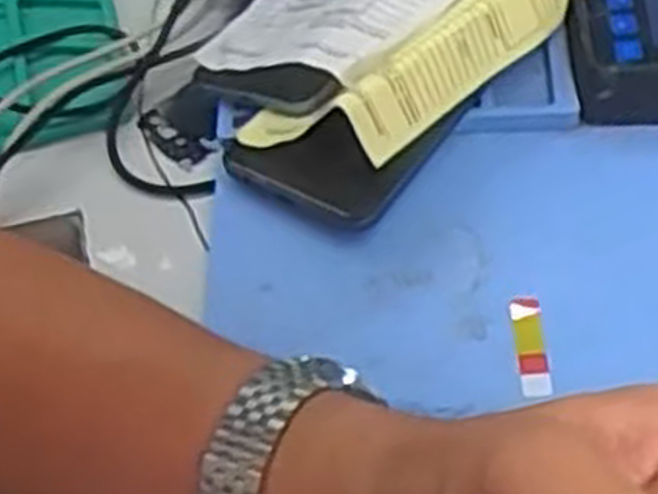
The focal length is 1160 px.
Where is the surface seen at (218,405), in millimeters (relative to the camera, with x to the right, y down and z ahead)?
(-34, 48, 348)

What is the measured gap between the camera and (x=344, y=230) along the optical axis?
458 mm

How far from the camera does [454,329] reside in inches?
16.97

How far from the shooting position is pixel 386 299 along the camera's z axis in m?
0.442

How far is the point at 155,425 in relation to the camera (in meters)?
0.352

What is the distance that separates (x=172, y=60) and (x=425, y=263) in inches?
6.48

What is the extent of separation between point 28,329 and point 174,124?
6.37 inches

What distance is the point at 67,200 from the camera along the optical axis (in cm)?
50.2

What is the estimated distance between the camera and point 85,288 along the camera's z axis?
398mm

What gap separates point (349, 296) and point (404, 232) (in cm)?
3.5

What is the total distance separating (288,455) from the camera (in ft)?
1.076

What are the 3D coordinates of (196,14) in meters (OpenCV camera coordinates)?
(-0.062, -0.107, 0.549)

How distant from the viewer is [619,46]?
0.473m

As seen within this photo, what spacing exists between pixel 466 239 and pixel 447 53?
0.232 feet

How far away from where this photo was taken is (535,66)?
0.489 m

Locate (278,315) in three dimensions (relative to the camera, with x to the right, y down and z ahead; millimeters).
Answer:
(-19, 26, 447)

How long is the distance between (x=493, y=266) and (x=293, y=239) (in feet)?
0.261
